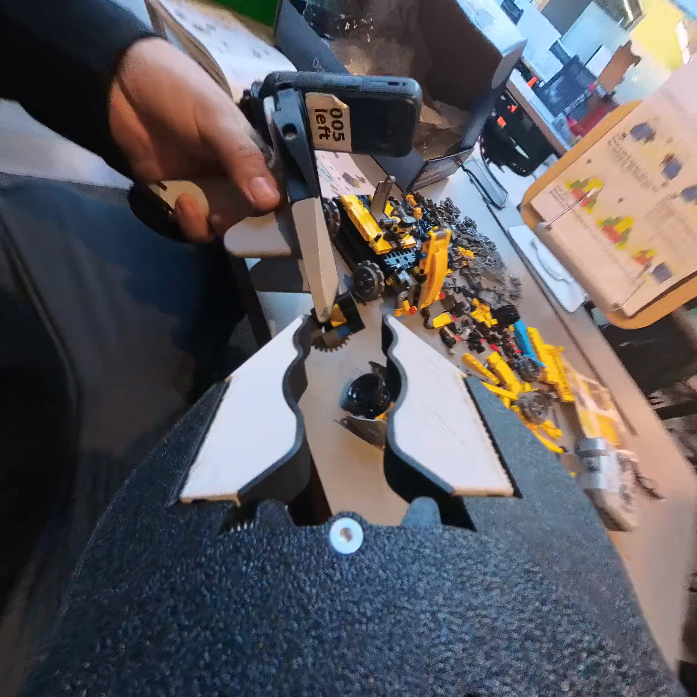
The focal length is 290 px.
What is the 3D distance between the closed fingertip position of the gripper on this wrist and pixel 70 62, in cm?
21.0

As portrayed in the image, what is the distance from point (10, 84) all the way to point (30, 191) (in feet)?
0.50

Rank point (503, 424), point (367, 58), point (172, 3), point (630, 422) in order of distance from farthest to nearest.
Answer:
point (630, 422) > point (367, 58) > point (172, 3) > point (503, 424)

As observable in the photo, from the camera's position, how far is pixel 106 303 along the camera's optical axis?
26.8 cm

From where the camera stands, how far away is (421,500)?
60mm

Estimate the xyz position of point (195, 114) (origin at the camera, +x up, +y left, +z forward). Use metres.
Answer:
(0.131, 0.086, 0.164)

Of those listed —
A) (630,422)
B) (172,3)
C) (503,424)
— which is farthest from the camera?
(630,422)

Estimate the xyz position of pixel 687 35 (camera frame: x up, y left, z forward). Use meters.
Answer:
(4.078, -4.414, 3.805)

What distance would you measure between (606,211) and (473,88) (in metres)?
0.32

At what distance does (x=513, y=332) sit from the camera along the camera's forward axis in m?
0.45

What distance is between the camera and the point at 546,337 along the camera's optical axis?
0.51m

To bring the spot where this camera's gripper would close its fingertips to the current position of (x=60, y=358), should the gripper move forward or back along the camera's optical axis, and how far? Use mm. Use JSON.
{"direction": "forward", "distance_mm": 77}

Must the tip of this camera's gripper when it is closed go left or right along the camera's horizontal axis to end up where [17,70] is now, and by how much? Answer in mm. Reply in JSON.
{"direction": "left", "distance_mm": 190}

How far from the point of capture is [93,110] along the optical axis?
0.17 metres

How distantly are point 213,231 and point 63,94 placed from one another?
10.5cm

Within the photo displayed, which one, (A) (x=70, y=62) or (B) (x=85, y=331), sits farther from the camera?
(B) (x=85, y=331)

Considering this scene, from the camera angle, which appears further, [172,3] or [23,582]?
[172,3]

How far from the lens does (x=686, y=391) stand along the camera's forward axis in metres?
2.75

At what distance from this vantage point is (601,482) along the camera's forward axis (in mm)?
330

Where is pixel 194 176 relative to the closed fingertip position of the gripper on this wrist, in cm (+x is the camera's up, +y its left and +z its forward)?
(9.8, 10.0, 3.8)

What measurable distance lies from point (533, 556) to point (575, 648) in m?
0.01

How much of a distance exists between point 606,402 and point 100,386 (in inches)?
27.63

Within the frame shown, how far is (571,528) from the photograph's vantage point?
5.7 cm

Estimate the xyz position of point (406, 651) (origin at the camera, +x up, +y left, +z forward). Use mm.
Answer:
(-41, -8, 40)

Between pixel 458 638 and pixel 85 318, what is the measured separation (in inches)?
13.00

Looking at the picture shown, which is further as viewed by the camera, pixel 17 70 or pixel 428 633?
pixel 17 70

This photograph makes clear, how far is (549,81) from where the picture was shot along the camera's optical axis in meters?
2.22
